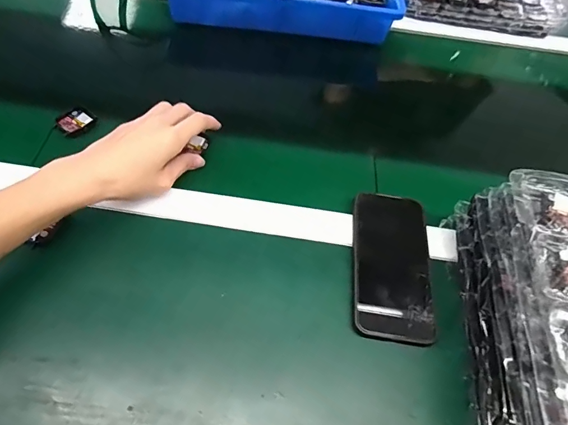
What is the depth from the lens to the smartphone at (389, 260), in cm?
42.1
